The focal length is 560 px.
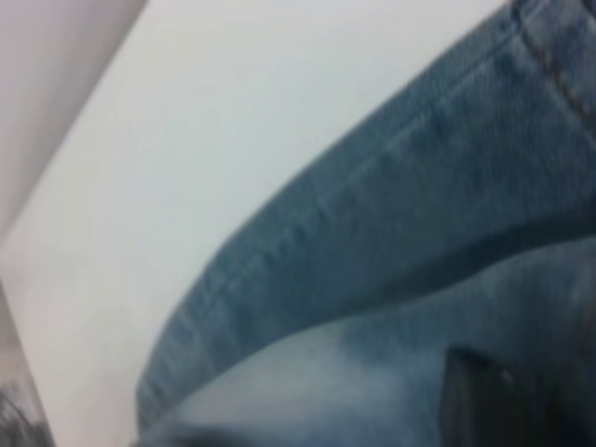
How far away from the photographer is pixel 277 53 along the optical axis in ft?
0.778

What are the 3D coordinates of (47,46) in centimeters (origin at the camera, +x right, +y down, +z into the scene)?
(-17.0, -12.6, 39.5)

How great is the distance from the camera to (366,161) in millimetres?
206

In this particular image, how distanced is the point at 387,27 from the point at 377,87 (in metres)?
0.020

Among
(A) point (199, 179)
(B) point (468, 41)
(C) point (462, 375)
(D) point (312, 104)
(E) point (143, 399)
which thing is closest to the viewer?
(C) point (462, 375)

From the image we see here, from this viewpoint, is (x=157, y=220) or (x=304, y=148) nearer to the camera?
(x=304, y=148)

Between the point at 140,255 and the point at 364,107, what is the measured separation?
0.242m

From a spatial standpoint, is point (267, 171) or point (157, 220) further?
point (157, 220)

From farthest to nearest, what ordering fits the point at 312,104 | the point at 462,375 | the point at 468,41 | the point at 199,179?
1. the point at 199,179
2. the point at 312,104
3. the point at 468,41
4. the point at 462,375

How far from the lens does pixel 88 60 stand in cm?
38.0

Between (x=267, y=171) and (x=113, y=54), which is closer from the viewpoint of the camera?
(x=267, y=171)

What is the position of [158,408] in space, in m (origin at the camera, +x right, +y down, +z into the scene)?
(-0.095, 0.128, 0.406)

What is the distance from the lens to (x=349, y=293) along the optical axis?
0.756ft

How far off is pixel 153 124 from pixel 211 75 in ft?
0.238

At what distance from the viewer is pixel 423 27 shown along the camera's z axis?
0.597ft

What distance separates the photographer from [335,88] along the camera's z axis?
0.216 metres

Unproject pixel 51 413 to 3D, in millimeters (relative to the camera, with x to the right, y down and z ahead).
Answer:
(-315, 243, 747)

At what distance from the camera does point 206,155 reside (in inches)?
11.78

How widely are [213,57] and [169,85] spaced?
0.048 m

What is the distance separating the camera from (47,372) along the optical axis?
2.317 ft

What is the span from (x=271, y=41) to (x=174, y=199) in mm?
133

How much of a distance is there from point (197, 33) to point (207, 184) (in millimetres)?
76

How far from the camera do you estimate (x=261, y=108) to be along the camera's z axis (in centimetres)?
25.4
